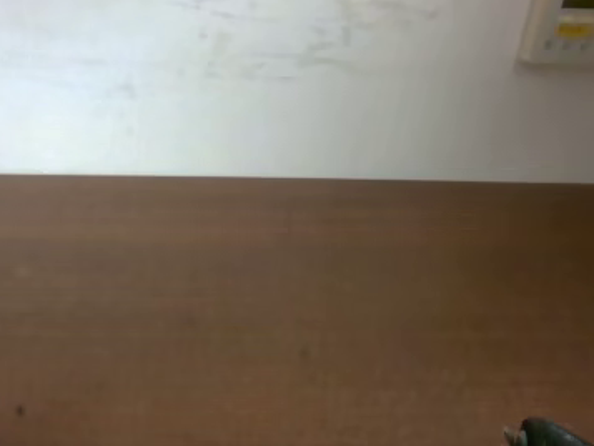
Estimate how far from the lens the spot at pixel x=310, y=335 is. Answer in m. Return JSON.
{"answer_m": 0.384}
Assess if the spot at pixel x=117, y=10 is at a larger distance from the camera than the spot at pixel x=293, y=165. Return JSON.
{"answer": false}
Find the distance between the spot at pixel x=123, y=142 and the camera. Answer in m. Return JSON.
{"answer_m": 0.591}
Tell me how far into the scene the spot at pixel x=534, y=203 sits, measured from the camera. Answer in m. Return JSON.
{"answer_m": 0.620}
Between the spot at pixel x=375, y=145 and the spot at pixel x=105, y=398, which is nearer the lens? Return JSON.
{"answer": "spot at pixel x=105, y=398"}
